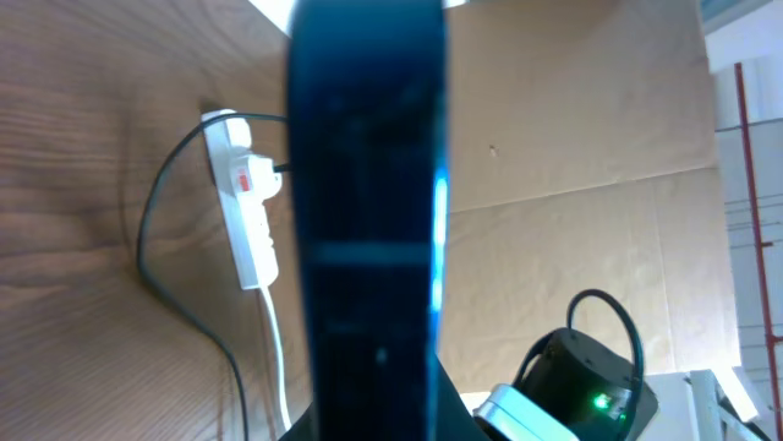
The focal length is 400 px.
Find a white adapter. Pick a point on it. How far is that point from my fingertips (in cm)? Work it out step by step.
Where the fingertips would meet: at (390, 361), depth ≈ 9.5 cm
White adapter: at (248, 183), depth ≈ 42.3 cm
Forward = object depth − fingertip depth = 42.3 − 9.5 = 32.8 cm
Right of the fingertips ≈ -15.4 cm
Down from the fingertips ≈ -7.4 cm
Total distance = √(forward² + right² + down²) = √(32.8² + (-15.4)² + (-7.4)²) = 37.0 cm
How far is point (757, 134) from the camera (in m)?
2.70
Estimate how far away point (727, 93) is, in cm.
271.9
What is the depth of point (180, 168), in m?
0.39
